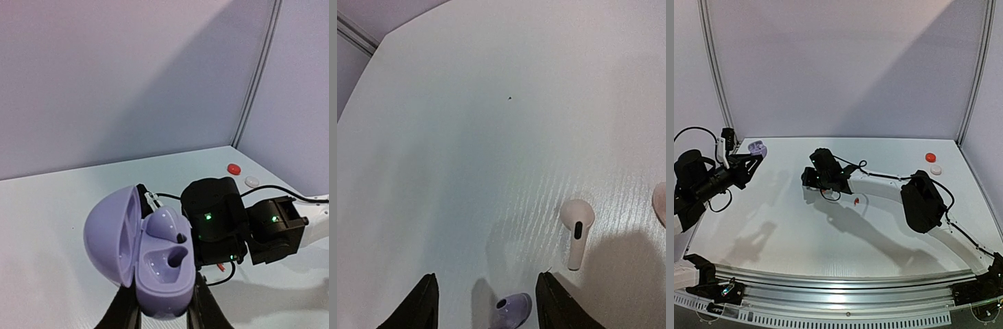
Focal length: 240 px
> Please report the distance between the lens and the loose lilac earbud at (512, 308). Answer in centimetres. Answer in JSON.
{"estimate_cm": 10.2}
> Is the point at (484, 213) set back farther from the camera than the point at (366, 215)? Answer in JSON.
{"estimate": false}
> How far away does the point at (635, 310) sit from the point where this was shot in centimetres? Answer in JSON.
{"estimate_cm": 8.0}
